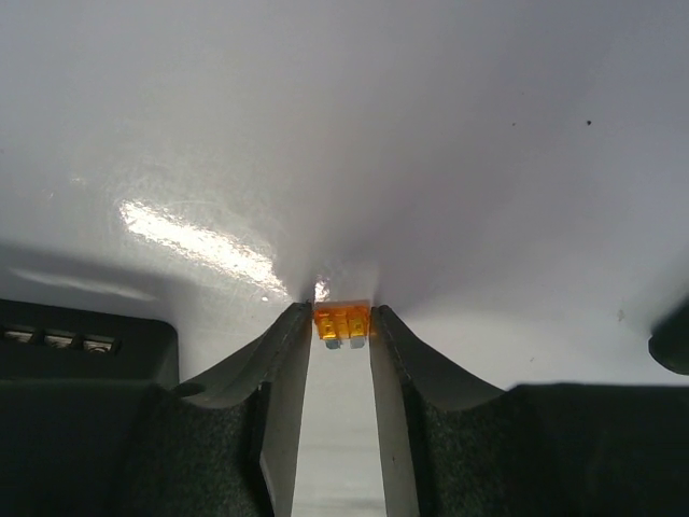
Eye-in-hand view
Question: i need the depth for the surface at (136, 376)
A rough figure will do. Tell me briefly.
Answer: Depth: 13 cm.

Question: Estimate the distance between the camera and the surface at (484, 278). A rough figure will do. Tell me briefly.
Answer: About 14 cm from the camera.

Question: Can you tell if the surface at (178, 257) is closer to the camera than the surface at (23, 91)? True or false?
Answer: False

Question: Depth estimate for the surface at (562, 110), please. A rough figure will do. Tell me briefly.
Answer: It's 11 cm away.

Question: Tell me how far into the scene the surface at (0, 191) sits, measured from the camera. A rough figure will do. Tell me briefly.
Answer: Around 13 cm.

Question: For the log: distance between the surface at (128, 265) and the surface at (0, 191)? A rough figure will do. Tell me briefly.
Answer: They're about 4 cm apart.

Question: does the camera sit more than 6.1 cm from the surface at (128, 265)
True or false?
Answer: True

